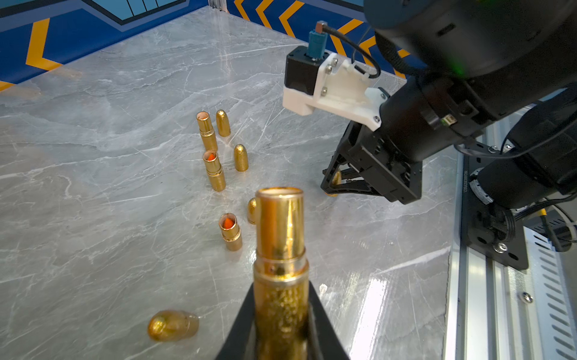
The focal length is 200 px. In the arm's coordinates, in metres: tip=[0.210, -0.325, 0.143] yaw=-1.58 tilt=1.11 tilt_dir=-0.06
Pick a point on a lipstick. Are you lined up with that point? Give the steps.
Lipstick: pixel (279, 249)
Where the gripper would land if it went straight down: (282, 290)
Error right in the image ≈ -0.005 m
Error up in the image ≈ 0.004 m
Image right, in the arm's axes = (cos(yaw), sin(yaw)) = (cos(-1.58), sin(-1.58)) = (-0.009, -1.000)
Image up, in the arm's axes = (-sin(yaw), cos(yaw)) = (1.000, -0.009)
Move = error right × image right + error up × image up = -0.005 × (-0.009, -1.000) + 0.004 × (1.000, -0.009) = (0.004, 0.005) m
New position = tip + move = (0.210, -0.325) + (0.004, 0.005) = (0.214, -0.320) m
Length of the move = √(0.004² + 0.005²) = 0.006 m
Lined up (within 0.02 m)? 0.006 < 0.02, so yes
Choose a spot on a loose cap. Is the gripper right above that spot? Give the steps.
Loose cap: pixel (241, 157)
Where the gripper would land if it went straight down: (282, 290)
Error right in the image ≈ -0.046 m
Error up in the image ≈ 0.164 m
Image right, in the arm's axes = (cos(yaw), sin(yaw)) = (cos(-1.58), sin(-1.58)) = (-0.009, -1.000)
Image up, in the arm's axes = (-sin(yaw), cos(yaw)) = (1.000, -0.009)
Move = error right × image right + error up × image up = -0.046 × (-0.009, -1.000) + 0.164 × (1.000, -0.009) = (0.164, 0.045) m
New position = tip + move = (0.210, -0.325) + (0.164, 0.045) = (0.374, -0.280) m
Length of the move = √(0.164² + 0.045²) = 0.170 m
Lined up (within 0.02 m)? 0.170 ≥ 0.02, so no
